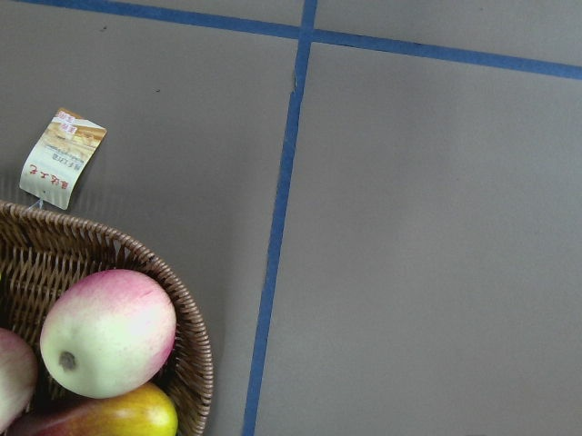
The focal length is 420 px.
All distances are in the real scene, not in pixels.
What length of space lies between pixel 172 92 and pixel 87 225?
0.12 m

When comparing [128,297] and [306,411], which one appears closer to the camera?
[128,297]

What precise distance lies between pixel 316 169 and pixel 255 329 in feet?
0.45

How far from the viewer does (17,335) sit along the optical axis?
31.7cm

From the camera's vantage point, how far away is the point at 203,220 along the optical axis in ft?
1.11

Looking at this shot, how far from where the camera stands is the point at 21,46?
33.5 cm

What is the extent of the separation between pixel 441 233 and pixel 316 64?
0.17 meters

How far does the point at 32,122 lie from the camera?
1.105ft

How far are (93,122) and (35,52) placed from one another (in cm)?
7.4

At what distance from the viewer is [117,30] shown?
1.094 feet

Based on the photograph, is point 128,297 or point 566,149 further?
point 566,149

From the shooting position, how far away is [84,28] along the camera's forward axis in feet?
1.09

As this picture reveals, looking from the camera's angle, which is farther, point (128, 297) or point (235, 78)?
point (235, 78)

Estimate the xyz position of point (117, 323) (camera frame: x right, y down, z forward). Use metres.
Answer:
(-0.109, 0.067, 0.263)

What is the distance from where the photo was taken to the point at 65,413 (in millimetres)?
289

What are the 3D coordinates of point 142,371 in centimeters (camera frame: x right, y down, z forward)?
(-9.6, 10.0, 26.9)

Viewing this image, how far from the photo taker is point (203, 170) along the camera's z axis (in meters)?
0.34

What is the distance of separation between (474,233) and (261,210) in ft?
0.56

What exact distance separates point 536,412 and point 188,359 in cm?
28.1

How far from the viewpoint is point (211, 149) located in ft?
1.10

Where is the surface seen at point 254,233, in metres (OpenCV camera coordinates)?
(-0.030, 0.014, 0.337)
